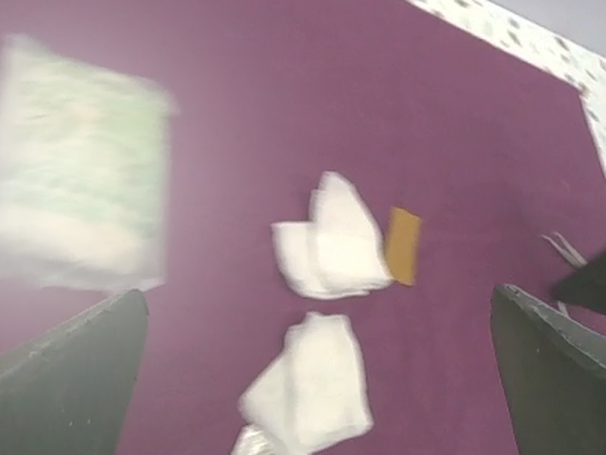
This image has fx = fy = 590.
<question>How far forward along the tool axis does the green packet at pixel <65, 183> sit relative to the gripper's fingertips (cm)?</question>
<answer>approx. 10.1 cm</answer>
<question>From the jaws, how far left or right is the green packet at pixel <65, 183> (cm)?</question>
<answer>left: 12.1 cm</answer>
